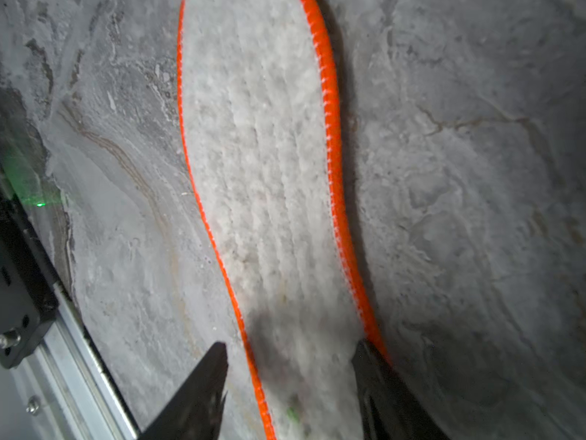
Depth check: is pixel 180,197 in front of pixel 22,376 from the camera's point of view? (Y/N)
Y

Camera distance of pixel 293,283? Roughly is fine. Tell me briefly.
Roughly 11 cm from the viewpoint.

What is the distance between the camera and pixel 66,96? Roughly is fine. Tell me briefly.
Estimated at 15 cm.

From where this photo was taken, how far away is pixel 411,199? Roughly is fine. Tell me briefly.
9 cm or so.

how far away is pixel 255,393 from the camera in this shot
Roughly is fine. Tell me briefly.
The camera is 11 cm from pixel 255,393.

Estimate depth: pixel 285,292. Roughly is fine. Tell me briefly.
Pixel 285,292 sits about 11 cm away.

Quick check: how far is pixel 66,96 from pixel 180,197? Roughly is fine. Tell me briefly.
About 11 cm, straight-line.

